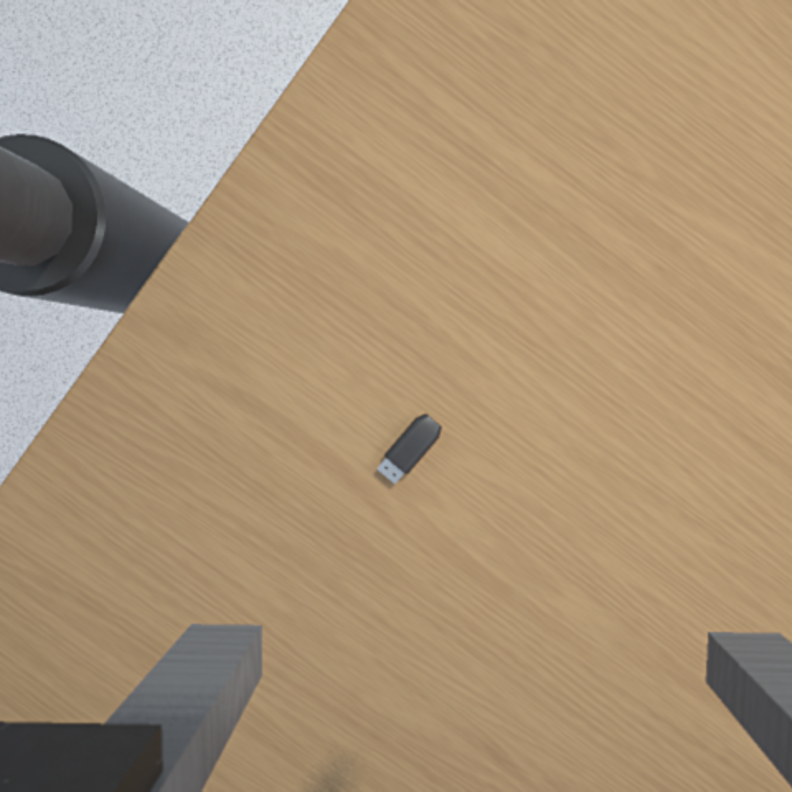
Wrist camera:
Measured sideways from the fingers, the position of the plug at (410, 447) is 23 millimeters left.
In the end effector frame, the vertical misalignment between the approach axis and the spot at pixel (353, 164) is 164 millimeters up.
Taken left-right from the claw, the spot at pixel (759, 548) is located 191 millimeters right.
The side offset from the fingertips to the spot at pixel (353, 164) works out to 56 millimeters left.
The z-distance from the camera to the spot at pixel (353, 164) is 346 millimeters.
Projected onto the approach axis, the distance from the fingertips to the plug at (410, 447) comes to 235 millimeters.
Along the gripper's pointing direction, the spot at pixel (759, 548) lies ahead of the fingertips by 248 millimeters.
